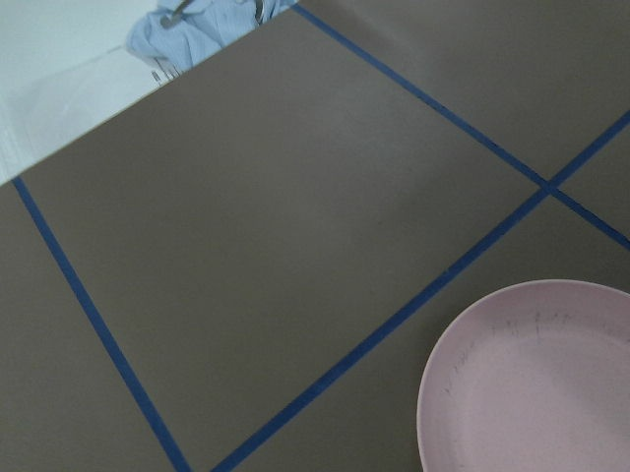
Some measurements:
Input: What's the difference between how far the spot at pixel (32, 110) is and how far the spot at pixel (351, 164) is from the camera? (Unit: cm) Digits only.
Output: 21.8
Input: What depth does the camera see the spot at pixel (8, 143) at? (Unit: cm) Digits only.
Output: 66.3
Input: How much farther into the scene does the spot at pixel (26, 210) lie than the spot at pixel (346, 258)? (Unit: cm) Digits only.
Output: 6.4
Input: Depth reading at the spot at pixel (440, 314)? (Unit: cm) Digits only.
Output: 39.1
